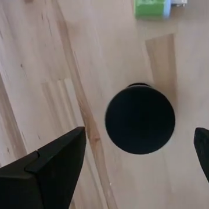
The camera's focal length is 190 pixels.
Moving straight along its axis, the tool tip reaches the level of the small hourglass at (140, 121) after 1.6 centimeters.
